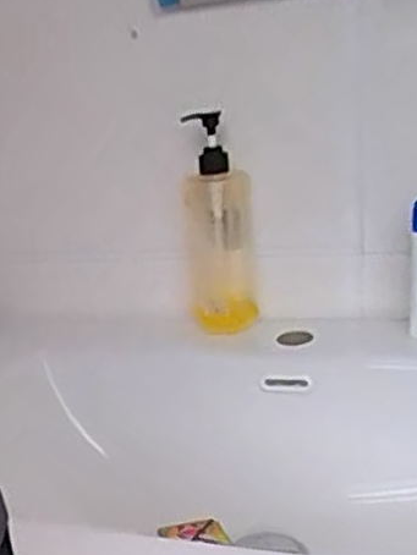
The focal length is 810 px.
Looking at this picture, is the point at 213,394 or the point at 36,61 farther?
the point at 36,61

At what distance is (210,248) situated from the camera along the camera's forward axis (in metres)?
0.899

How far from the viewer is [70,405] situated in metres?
0.878

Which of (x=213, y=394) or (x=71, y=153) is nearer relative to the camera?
(x=213, y=394)

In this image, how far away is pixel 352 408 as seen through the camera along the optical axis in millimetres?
793

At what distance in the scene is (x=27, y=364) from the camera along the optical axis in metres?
0.899

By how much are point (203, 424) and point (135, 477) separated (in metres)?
0.093

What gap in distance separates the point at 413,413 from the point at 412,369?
4.4 cm

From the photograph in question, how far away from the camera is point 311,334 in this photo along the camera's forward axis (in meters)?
0.867

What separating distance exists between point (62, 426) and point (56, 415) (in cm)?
1.4

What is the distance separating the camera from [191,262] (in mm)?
910

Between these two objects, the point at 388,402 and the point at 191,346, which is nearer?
the point at 388,402

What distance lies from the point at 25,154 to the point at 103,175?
106mm

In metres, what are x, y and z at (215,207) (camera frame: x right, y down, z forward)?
(0.006, -0.071, 0.883)

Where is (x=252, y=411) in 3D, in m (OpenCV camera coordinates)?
(0.045, 0.137, 0.832)

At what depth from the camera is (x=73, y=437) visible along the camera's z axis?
86.8cm

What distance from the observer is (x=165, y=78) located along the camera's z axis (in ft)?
2.961

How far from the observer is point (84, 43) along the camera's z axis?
93.0 cm

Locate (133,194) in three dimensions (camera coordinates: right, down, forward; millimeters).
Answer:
(-85, -91, 939)

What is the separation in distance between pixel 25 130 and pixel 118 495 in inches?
17.46

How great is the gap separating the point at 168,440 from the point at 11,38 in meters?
0.488
